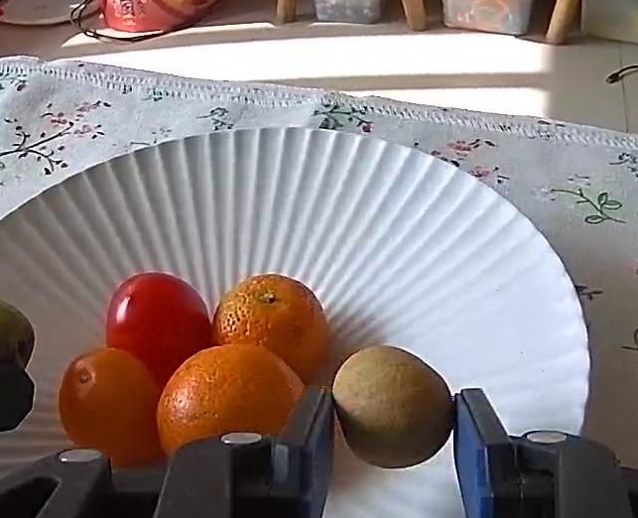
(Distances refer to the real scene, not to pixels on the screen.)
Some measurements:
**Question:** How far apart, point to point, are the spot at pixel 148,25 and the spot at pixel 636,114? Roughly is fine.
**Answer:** 0.81 m

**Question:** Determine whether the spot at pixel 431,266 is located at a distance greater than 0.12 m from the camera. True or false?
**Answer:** true

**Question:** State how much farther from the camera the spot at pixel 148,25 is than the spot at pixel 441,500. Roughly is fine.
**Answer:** 1.04 m

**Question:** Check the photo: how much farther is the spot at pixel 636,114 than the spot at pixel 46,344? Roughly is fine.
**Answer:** 0.69 m

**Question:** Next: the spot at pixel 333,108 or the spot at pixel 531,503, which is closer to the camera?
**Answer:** the spot at pixel 531,503

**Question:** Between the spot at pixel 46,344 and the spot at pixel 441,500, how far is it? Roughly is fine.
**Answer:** 0.14 m

